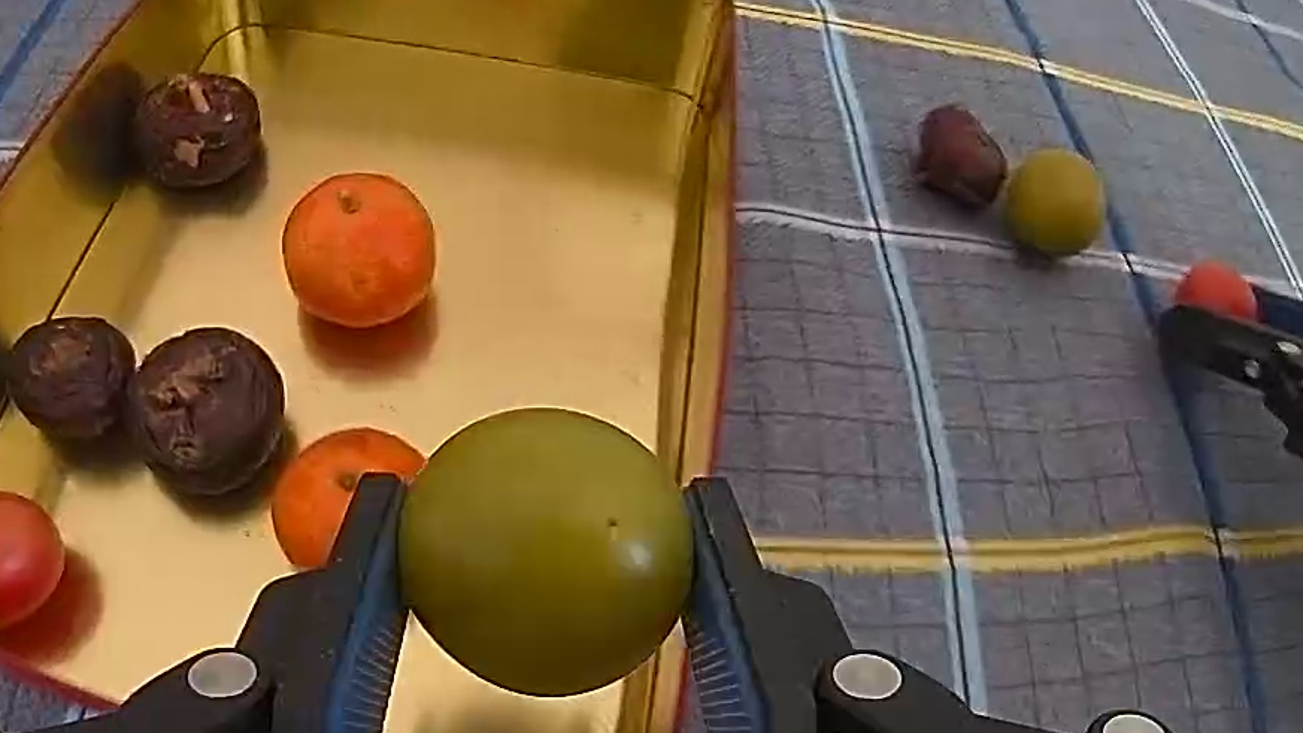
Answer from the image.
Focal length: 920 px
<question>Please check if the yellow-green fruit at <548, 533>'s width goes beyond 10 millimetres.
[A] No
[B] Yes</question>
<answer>B</answer>
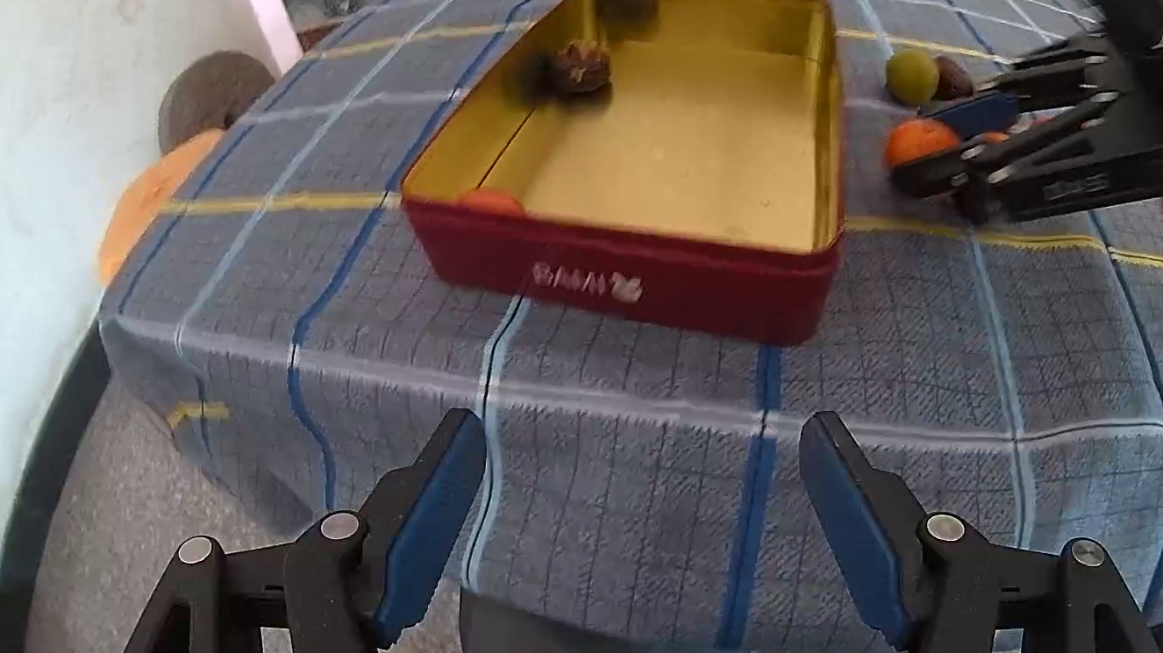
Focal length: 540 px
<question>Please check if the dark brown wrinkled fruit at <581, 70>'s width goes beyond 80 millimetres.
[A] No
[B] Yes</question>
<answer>A</answer>
